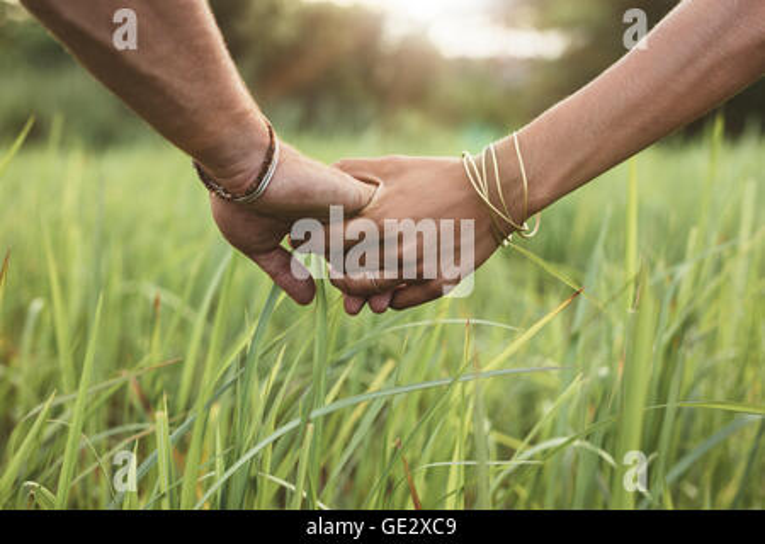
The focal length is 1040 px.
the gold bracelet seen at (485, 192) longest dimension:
0.063 metres
